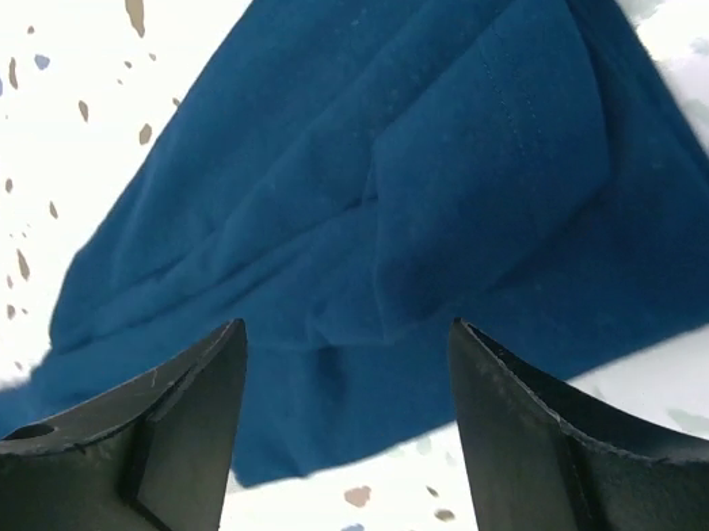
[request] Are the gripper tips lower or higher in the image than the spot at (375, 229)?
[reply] The gripper tips are lower in the image.
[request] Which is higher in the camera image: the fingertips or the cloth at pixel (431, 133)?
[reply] The cloth at pixel (431, 133) is higher in the camera image.
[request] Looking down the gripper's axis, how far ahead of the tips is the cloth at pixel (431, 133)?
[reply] Something like 0.050 m.
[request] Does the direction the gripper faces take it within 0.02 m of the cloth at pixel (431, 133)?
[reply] no
